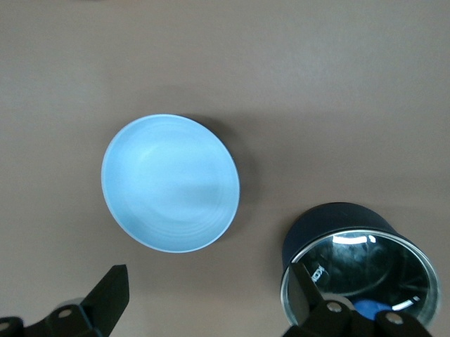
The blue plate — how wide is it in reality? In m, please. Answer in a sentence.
The span of the blue plate from edge to edge is 0.200 meters.

